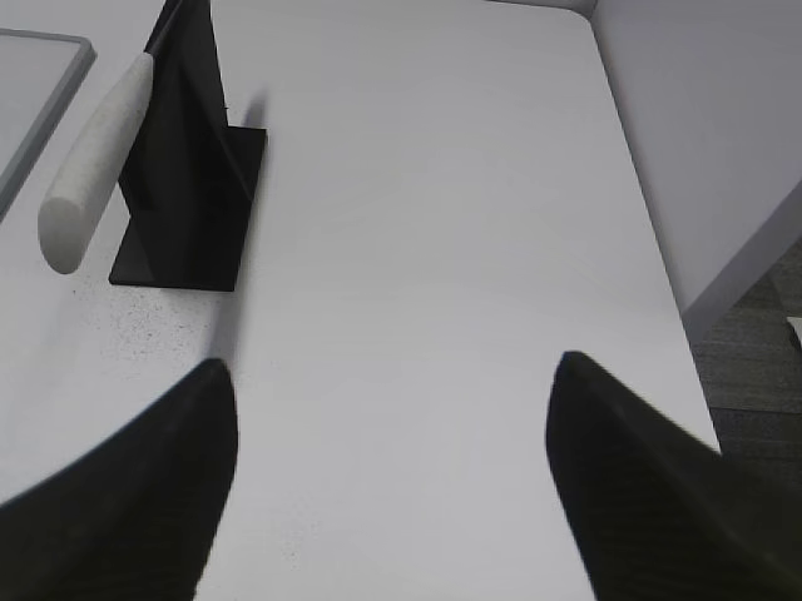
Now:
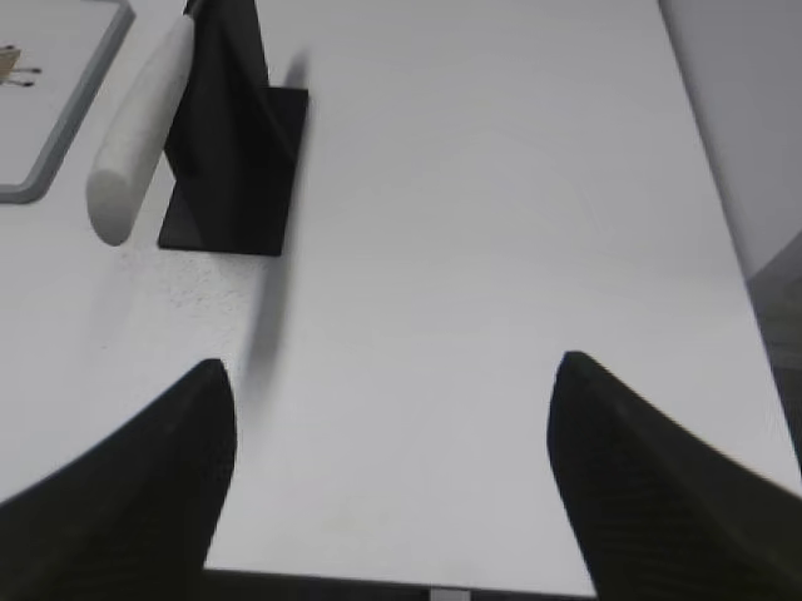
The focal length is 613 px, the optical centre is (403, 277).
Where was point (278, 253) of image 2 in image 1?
[232, 288]
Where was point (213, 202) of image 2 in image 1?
[167, 236]
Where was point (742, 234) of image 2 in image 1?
[678, 272]
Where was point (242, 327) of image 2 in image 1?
[194, 361]
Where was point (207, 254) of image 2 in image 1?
[159, 290]
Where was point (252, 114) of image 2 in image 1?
[209, 152]
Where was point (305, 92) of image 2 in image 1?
[263, 131]
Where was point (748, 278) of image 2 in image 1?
[683, 311]
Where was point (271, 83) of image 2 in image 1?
[229, 122]
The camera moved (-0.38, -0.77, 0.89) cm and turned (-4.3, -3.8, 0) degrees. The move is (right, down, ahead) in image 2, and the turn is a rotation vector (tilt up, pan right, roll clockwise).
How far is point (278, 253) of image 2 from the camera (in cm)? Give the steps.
Same point in image 1: (232, 288)
Lens distortion: small
Without the rotation = (232, 288) rotated by (4.3, 3.8, 0) degrees = (275, 242)
Shift in y = 242 - 253 = -11 px
Pixels from centre = 242 - 277 = -35 px
Depth = (focal length * move down - pixels from centre * move ahead) / shift = (613 * (-0.77) - (-35) * 0.89) / (-11) = (-472.01 - (-31.15)) / (-11) = -440.86 / (-11) = 40.1 cm
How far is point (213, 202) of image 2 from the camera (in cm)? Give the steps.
Same point in image 1: (167, 236)
Lens distortion: small
Without the rotation = (167, 236) rotated by (4.3, 3.8, 0) degrees = (211, 191)
Shift in y = 191 - 202 = -11 px
Pixels from centre = 191 - 277 = -86 px
Depth = (focal length * move down - pixels from centre * move ahead) / shift = (613 * (-0.77) - (-86) * 0.89) / (-11) = (-472.01 - (-76.54)) / (-11) = -395.47 / (-11) = 36.0 cm
